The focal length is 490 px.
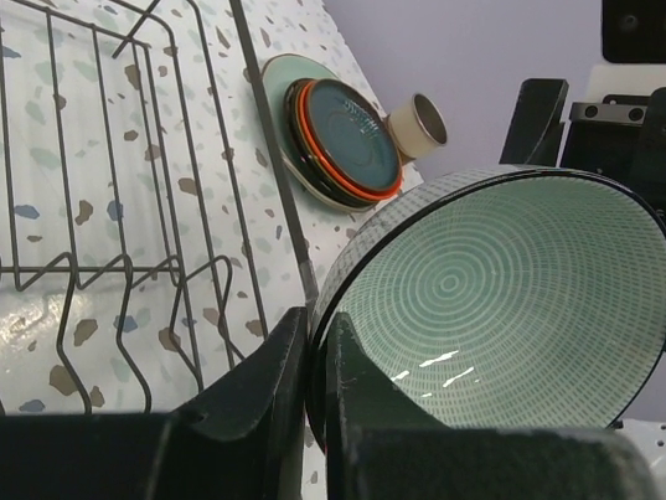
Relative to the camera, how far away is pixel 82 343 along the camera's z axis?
0.30 meters

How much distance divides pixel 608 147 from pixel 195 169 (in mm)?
307

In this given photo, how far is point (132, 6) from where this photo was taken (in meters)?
0.37

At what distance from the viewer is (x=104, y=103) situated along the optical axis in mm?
367

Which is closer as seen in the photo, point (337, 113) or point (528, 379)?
point (528, 379)

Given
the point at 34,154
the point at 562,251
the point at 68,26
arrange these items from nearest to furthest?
1. the point at 562,251
2. the point at 34,154
3. the point at 68,26

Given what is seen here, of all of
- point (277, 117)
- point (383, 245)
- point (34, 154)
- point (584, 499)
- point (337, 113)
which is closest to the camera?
point (584, 499)

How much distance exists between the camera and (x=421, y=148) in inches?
24.11

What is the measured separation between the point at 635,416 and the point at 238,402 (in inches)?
33.84

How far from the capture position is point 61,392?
278 mm

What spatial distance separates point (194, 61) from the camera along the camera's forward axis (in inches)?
17.98

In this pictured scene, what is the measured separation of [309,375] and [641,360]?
0.12m

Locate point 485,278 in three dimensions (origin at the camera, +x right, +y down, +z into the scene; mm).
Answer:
(54, 10, 170)

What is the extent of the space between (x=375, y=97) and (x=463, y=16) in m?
0.17

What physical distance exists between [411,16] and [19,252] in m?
0.61

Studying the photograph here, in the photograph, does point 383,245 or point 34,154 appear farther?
point 34,154

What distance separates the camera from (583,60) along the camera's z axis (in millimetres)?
613

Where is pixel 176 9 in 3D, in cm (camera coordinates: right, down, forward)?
(-15.2, -23.4, 46.5)

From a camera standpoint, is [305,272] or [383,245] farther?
[305,272]

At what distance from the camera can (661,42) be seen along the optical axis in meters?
0.21

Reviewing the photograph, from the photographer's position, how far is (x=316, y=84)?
51.0 centimetres

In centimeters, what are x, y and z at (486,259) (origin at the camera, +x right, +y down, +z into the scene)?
(5.3, 0.3, 16.5)

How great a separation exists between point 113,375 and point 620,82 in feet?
1.08
